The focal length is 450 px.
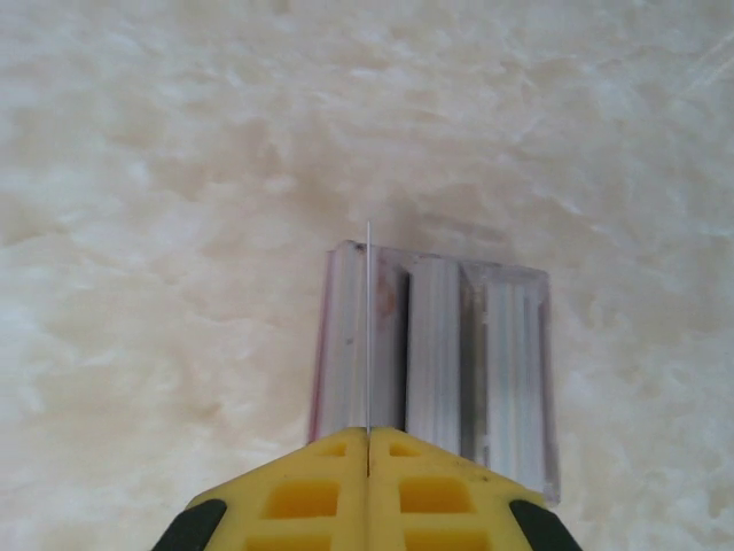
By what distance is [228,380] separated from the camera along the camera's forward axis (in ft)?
0.761

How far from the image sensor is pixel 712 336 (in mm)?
262

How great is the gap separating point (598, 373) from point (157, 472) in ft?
0.776

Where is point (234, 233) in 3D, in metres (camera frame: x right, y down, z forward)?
(-0.074, -0.026, 0.253)

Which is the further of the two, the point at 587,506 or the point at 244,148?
the point at 244,148

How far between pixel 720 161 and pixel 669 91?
0.059 m

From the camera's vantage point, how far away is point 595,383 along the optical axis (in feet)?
0.814

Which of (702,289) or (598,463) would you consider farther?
(702,289)

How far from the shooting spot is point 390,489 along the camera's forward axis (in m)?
0.067

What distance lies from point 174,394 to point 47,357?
0.068m

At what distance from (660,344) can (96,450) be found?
307mm

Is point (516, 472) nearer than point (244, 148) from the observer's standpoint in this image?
Yes

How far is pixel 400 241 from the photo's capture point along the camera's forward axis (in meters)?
0.261

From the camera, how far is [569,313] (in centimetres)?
25.8

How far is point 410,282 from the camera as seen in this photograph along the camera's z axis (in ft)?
0.652

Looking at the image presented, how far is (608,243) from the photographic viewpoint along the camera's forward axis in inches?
10.73

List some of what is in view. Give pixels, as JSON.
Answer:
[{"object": "white card", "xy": [367, 333]}]

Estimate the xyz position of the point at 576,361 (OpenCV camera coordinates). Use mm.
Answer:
(117, 45, 251)
